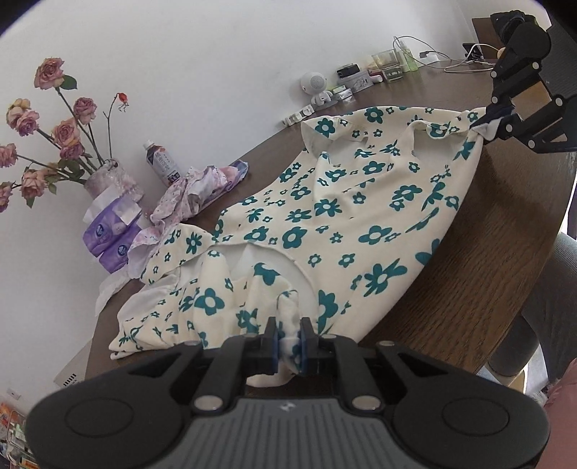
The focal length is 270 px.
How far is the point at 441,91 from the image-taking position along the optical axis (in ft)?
1.40

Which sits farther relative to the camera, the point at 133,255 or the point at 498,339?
the point at 133,255

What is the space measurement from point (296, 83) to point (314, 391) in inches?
35.23

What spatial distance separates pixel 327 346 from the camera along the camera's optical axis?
10.1 cm

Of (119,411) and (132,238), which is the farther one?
(132,238)

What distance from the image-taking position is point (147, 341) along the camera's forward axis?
0.807 ft

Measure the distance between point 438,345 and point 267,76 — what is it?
2.849 ft

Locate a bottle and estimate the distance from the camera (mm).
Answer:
(162, 162), 643 mm

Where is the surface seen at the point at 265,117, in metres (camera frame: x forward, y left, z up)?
(0.763, 0.070, 0.457)

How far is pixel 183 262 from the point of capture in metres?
0.35

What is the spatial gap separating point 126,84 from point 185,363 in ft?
2.78

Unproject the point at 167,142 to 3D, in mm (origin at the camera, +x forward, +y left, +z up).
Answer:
(681, 355, 351)

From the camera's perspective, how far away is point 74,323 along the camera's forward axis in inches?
29.87

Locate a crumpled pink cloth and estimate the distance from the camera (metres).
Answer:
[195,191], 0.487 metres

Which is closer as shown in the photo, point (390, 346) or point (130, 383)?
point (130, 383)

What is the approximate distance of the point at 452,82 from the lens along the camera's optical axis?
0.45m

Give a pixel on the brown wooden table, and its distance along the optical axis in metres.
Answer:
[451,289], 0.152 metres

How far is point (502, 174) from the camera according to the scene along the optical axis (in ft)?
0.61

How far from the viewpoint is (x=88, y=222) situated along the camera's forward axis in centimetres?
51.7

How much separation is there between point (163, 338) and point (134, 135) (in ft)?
2.22
